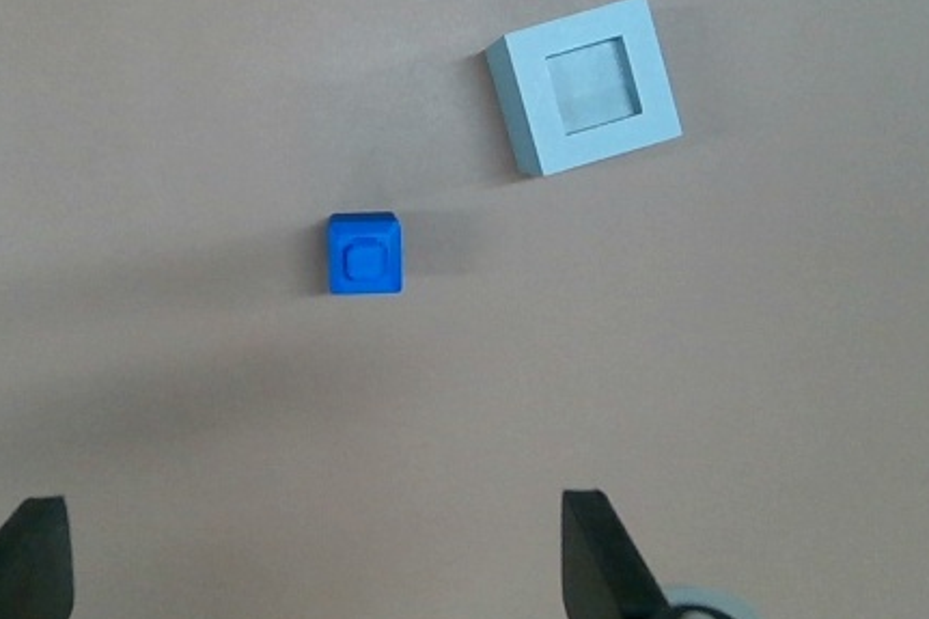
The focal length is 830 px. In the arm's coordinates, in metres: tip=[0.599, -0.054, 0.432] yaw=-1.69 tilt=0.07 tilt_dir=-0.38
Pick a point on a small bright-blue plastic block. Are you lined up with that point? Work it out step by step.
Small bright-blue plastic block: pixel (363, 253)
Spot straight below the gripper: (354, 250)
Error right in the image ≈ 0.005 m
Error up in the image ≈ -0.002 m
Image right, in the arm's axes = (cos(yaw), sin(yaw)) = (cos(-1.69), sin(-1.69)) = (-0.119, -0.993)
Image up, in the arm's axes = (-sin(yaw), cos(yaw)) = (0.993, -0.119)
Move = error right · image right + error up · image up = 0.005 · (-0.119, -0.993) + (-0.002) · (0.993, -0.119) = (-0.003, -0.005) m
New position = tip + move = (0.599, -0.054) + (-0.003, -0.005) = (0.596, -0.059) m
Length of the move = √((-0.003)² + (-0.005)²) = 0.006 m
Lined up (within 0.02 m)? 0.006 < 0.02, so yes
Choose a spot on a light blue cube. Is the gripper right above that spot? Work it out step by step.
Light blue cube: pixel (583, 85)
Spot straight below the gripper: (354, 250)
Error right in the image ≈ 0.144 m
Error up in the image ≈ 0.100 m
Image right, in the arm's axes = (cos(yaw), sin(yaw)) = (cos(-1.69), sin(-1.69)) = (-0.119, -0.993)
Image up, in the arm's axes = (-sin(yaw), cos(yaw)) = (0.993, -0.119)
Move = error right · image right + error up · image up = 0.144 · (-0.119, -0.993) + 0.100 · (0.993, -0.119) = (0.082, -0.155) m
New position = tip + move = (0.599, -0.054) + (0.082, -0.155) = (0.681, -0.209) m
Length of the move = √(0.082² + (-0.155)²) = 0.175 m
Lined up (within 0.02 m)? 0.175 ≥ 0.02, so no
